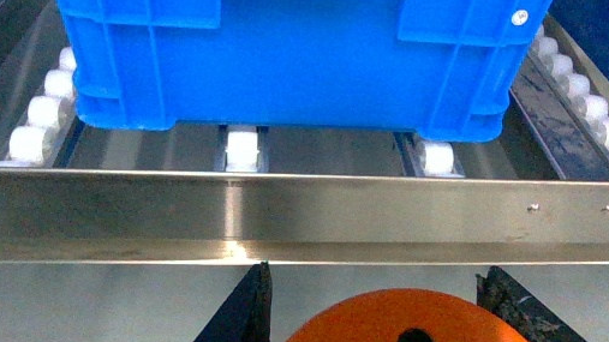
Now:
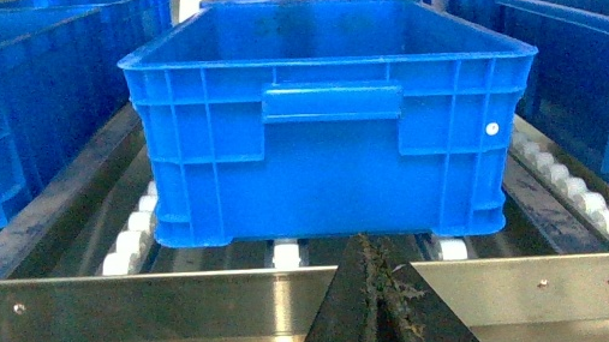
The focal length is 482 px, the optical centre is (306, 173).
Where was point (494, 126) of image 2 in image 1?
[523, 14]
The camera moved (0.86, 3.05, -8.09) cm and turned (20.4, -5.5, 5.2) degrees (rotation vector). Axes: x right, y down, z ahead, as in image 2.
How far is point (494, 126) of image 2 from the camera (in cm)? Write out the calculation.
Match in image 1: (523, 14)
Lens distortion: small
Without the rotation = (523, 14) rotated by (-20.4, 5.5, -5.2) degrees = (559, 167)
Parallax in x = 559 − 494 = 65 px
Pixels from centre = 559 − 306 = 253 px
Depth = (focal length × move right − pixels from centre × move ahead) / parallax = (482 × 0.86 − 253 × (-8.09)) / 65 = (414.52 − (-2046.77)) / 65 = 2461.29 / 65 = 37.9 cm
